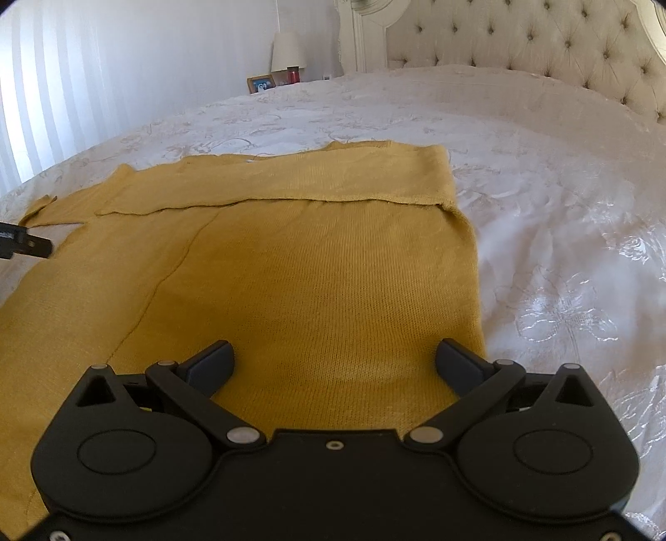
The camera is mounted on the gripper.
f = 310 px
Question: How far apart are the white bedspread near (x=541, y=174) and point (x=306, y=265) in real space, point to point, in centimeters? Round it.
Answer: 29 cm

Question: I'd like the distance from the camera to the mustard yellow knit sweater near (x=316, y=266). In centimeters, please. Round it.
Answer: 16 cm

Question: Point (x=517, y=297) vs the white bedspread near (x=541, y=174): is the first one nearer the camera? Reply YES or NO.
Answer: YES

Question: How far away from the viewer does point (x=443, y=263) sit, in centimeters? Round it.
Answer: 16 cm

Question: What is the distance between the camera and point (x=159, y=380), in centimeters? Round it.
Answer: 7 cm

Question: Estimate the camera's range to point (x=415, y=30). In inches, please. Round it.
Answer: 36 in

